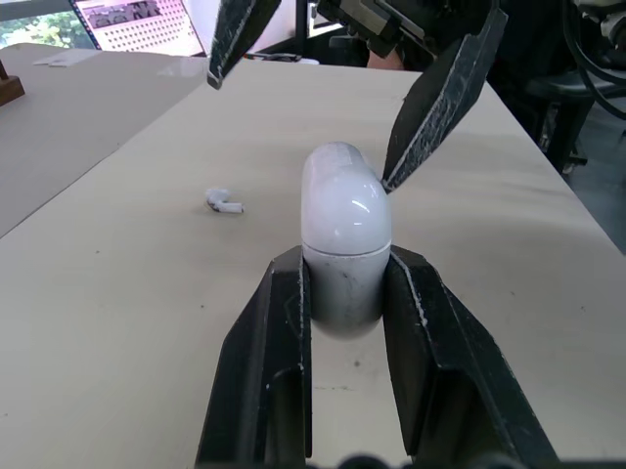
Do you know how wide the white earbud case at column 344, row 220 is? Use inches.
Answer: About 0.8 inches
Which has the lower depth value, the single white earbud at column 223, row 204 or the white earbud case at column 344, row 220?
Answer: The white earbud case
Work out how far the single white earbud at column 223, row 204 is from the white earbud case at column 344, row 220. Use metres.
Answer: About 0.195 metres
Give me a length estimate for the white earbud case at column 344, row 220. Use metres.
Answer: About 0.047 metres
